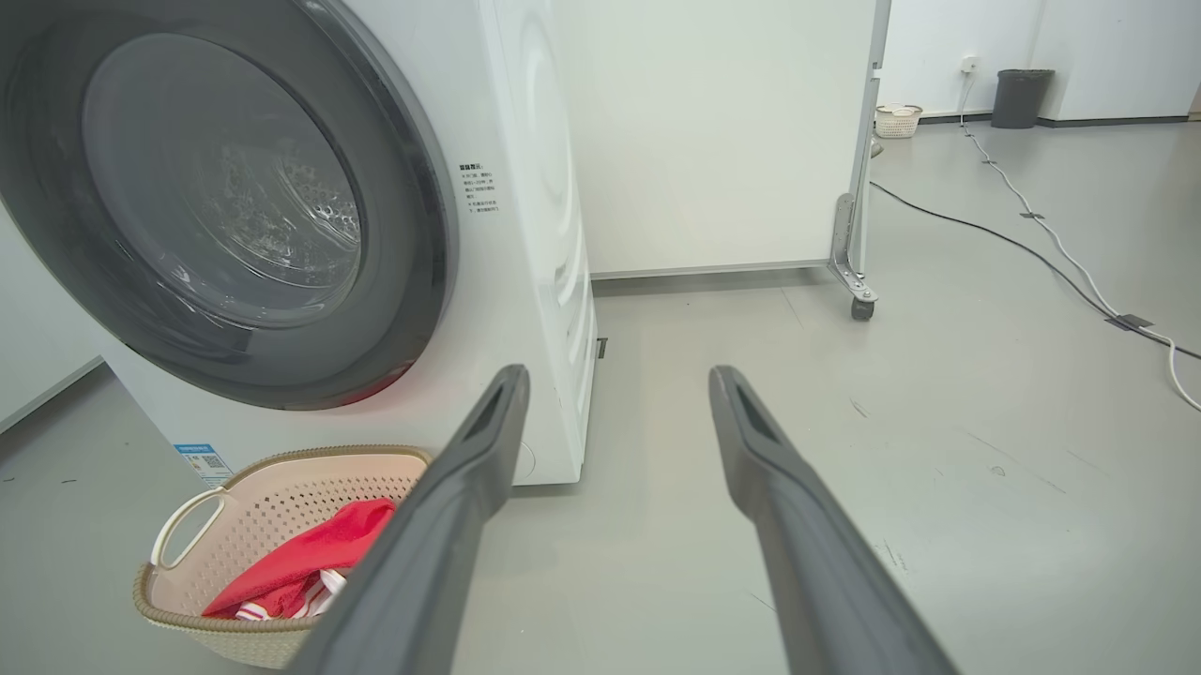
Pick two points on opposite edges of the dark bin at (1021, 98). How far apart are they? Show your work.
Actual span: about 20.8 cm
Endpoints: (995, 94), (1042, 101)
Apparent span = sqrt((1042 - 995)^2 + (101 - 94)^2) = 48 px
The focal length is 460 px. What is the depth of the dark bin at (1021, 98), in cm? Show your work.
Depth = focal length * actual span / apparent span = 460 * 20.8 / 48 = 199.3 cm
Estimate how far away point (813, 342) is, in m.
0.858
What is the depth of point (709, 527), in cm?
55.6
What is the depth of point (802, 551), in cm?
6.4
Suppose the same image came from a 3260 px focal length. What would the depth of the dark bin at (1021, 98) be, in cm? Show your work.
Depth = focal length * actual span / apparent span = 3260 * 20.8 / 48 = 1412.7 cm
